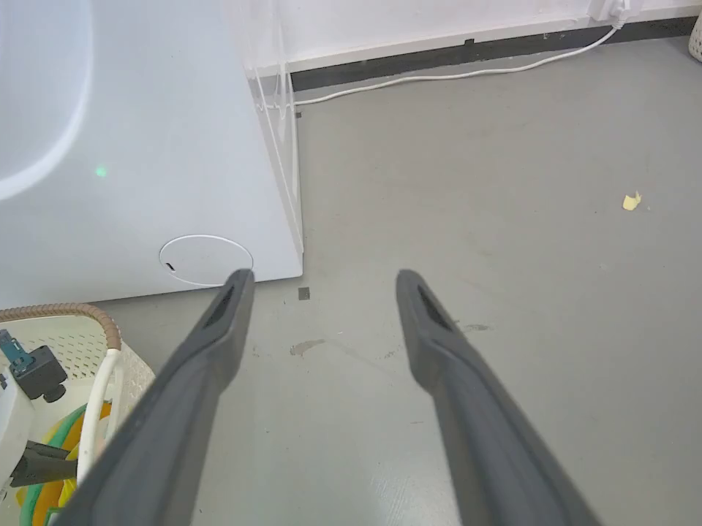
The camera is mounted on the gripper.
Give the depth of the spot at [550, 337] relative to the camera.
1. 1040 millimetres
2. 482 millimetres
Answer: 2. 482 millimetres
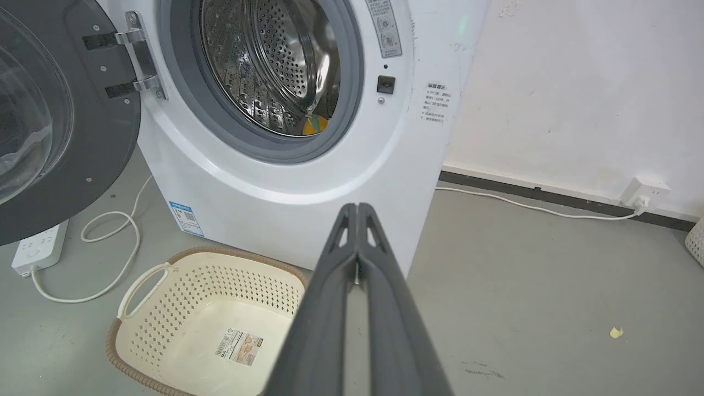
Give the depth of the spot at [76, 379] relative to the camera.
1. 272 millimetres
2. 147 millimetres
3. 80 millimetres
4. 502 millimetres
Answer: 4. 502 millimetres
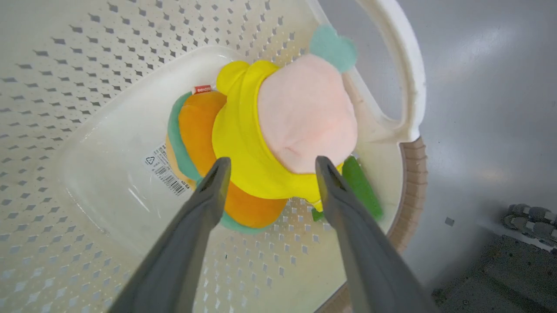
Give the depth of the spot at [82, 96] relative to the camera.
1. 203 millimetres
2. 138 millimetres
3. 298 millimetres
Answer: 1. 203 millimetres
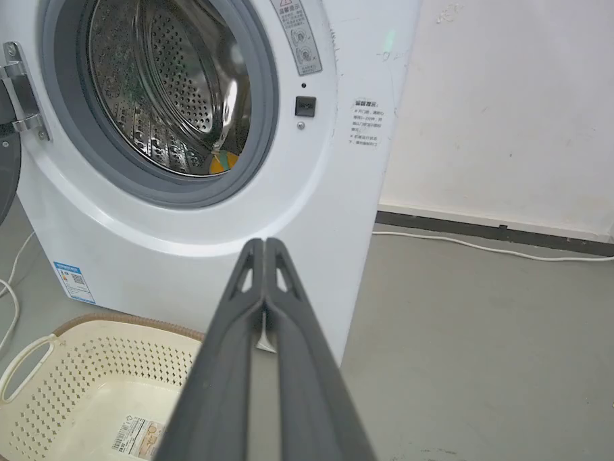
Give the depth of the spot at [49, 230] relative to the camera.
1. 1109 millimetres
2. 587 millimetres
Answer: 2. 587 millimetres
